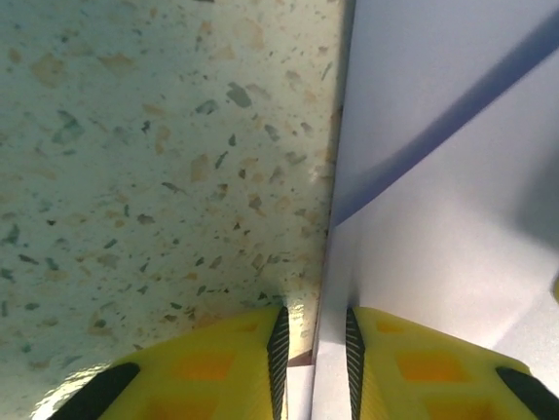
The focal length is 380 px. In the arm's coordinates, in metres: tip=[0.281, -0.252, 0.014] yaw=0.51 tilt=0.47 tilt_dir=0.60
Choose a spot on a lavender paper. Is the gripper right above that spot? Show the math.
Lavender paper: pixel (467, 147)
Spot straight below the gripper: (309, 314)
Error right in the image ≈ 0.038 m
Error up in the image ≈ 0.042 m
Image right, in the arm's axes = (cos(yaw), sin(yaw)) = (cos(0.51), sin(0.51)) = (0.873, 0.488)
Image up, in the arm's axes = (-sin(yaw), cos(yaw)) = (-0.488, 0.873)
Move = error right × image right + error up × image up = 0.038 × (0.873, 0.488) + 0.042 × (-0.488, 0.873) = (0.013, 0.055) m
New position = tip + move = (0.281, -0.252) + (0.013, 0.055) = (0.294, -0.197) m
Distance to move = √(0.013² + 0.055²) = 0.057 m
Lined up (within 0.02 m)? 0.057 ≥ 0.02, so no
